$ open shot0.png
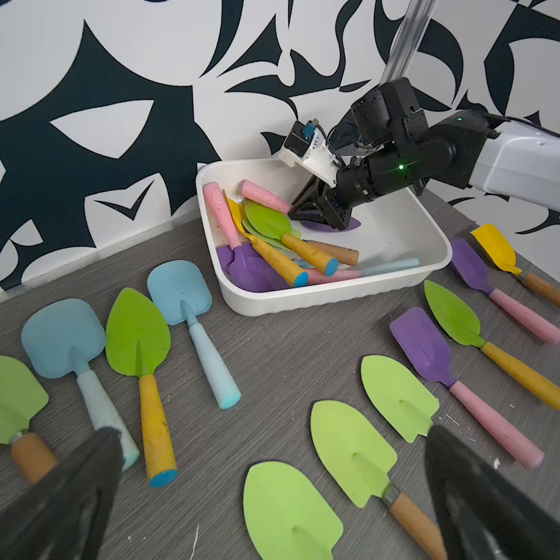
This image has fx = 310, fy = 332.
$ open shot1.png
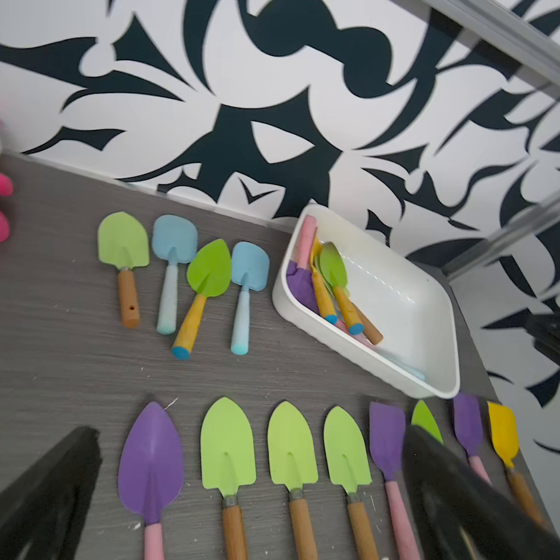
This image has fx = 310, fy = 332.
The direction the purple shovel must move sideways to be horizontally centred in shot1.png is right.
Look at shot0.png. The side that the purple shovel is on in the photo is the right.
